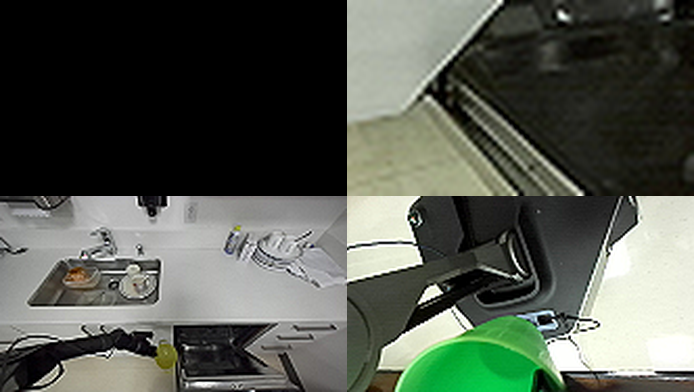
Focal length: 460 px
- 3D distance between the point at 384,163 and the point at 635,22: 535 mm
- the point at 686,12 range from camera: 890 mm
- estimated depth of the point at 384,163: 854 mm
